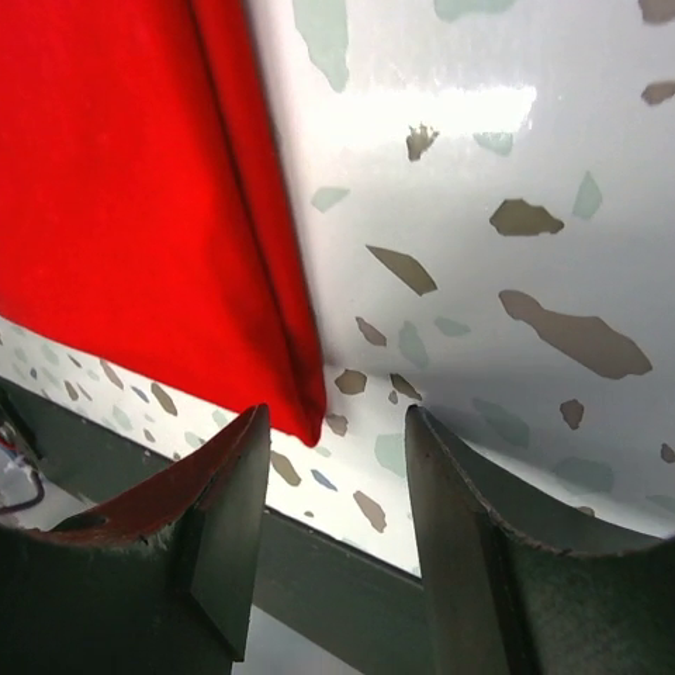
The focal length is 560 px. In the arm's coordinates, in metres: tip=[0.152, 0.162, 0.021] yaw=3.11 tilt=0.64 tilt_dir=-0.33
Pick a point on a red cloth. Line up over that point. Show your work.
Red cloth: pixel (79, 158)
Where the gripper would land: (365, 383)
Offset right in the picture: about -0.088 m
Offset up in the picture: about 0.051 m
Picture right, in the arm's axes = (cos(yaw), sin(yaw)) = (cos(3.11), sin(3.11)) = (-1.000, 0.032)
Picture up, in the arm's axes = (-sin(yaw), cos(yaw)) = (-0.032, -1.000)
Move = offset right * picture right + offset up * picture up = -0.088 * (-1.000, 0.032) + 0.051 * (-0.032, -1.000) = (0.086, -0.054) m
Target = tip + move = (0.152, 0.162) + (0.086, -0.054) = (0.238, 0.108) m
Distance to move = sqrt(0.086^2 + (-0.054)^2) = 0.102 m
Lined up already (within 0.02 m)? 0.102 >= 0.02, so no
